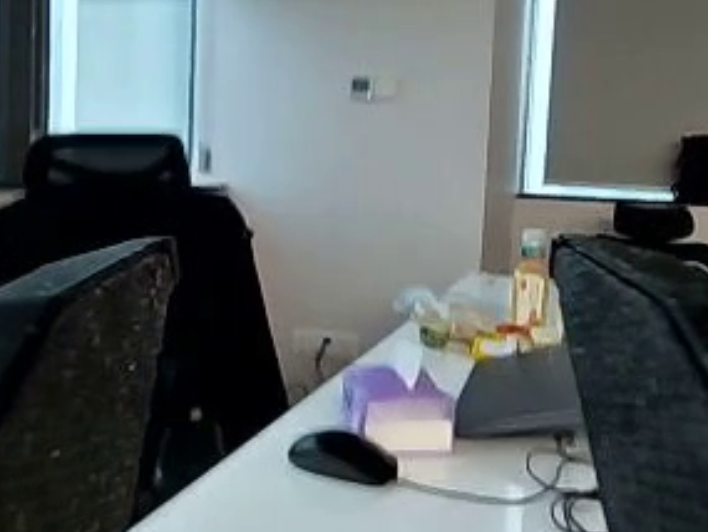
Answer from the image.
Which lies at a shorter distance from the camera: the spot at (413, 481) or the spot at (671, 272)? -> spot at (671, 272)
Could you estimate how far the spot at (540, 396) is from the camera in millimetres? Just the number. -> 864
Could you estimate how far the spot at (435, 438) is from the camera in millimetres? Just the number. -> 746
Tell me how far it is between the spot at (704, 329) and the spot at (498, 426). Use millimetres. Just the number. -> 764
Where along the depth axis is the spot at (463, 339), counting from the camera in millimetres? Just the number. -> 1173
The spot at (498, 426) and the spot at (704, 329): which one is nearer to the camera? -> spot at (704, 329)
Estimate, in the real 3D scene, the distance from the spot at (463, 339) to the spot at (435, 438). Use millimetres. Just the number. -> 439
